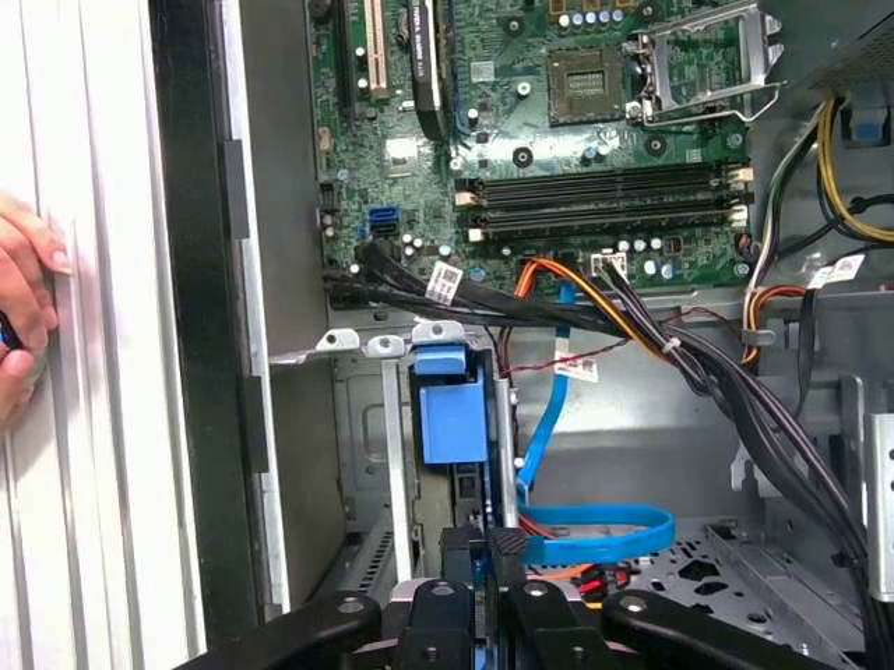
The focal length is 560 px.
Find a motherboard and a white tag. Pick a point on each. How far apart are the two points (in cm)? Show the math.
Motherboard: pixel (495, 133), depth ≈ 31.9 cm
White tag: pixel (444, 279), depth ≈ 25.3 cm
Offset in the image plane ≈ 9.6 cm
Depth offset = 31.9 − 25.3 = 6.6 cm
Total distance = √(offset in the image plane² + depth offset²) = √(9.6² + 6.6²) = 11.6 cm
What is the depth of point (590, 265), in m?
0.298
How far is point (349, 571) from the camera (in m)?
0.286
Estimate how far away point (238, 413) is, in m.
0.175
